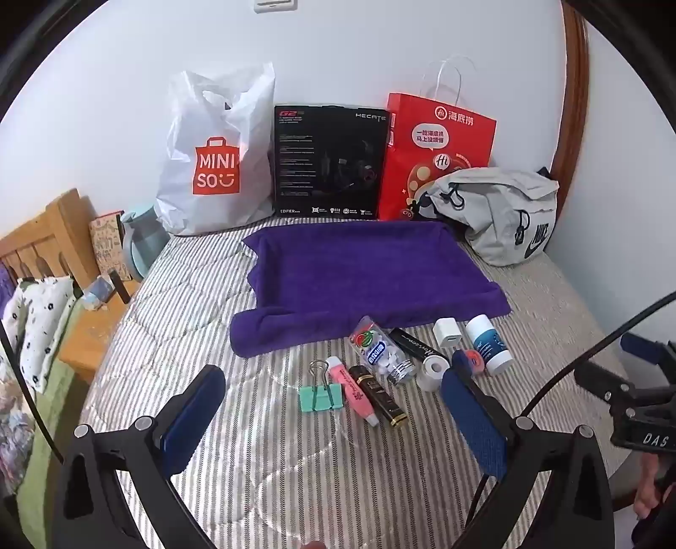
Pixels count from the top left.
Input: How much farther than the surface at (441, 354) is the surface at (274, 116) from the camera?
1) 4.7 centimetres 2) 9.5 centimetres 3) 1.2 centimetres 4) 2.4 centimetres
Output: 2
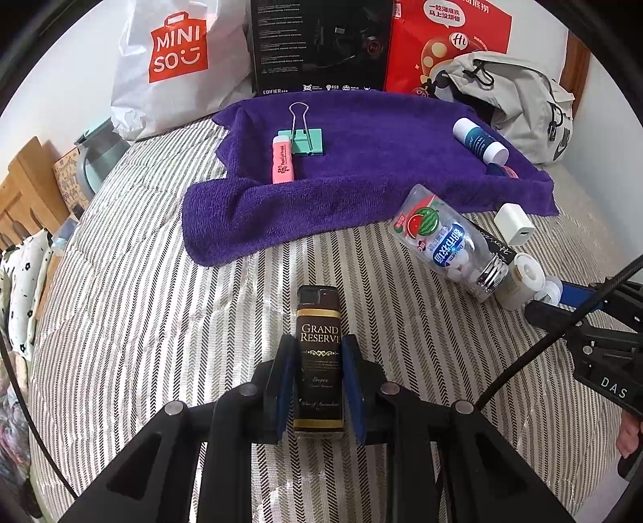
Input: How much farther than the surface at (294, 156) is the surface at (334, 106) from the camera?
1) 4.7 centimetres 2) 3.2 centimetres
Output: 1
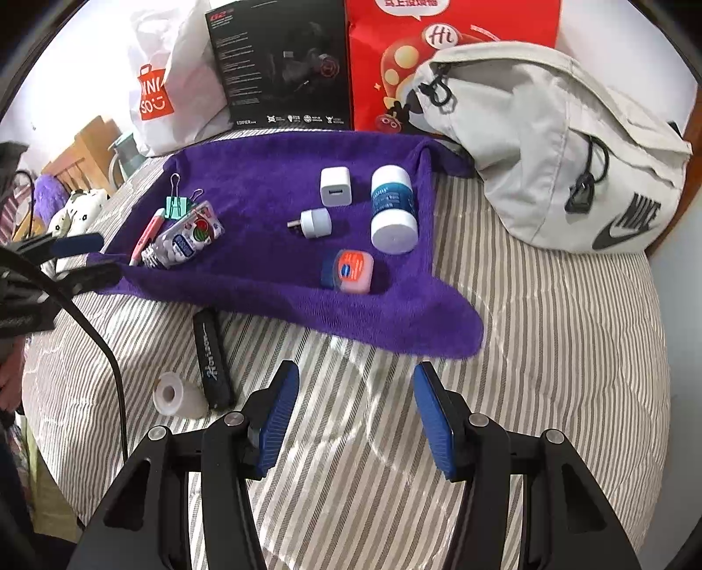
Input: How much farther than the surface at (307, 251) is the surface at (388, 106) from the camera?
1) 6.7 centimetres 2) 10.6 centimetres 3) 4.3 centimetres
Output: 3
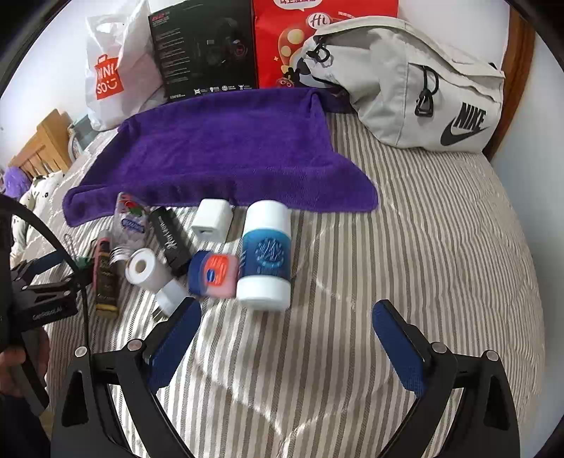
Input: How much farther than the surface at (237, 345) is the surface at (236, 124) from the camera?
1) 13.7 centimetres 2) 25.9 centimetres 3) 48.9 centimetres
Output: 1
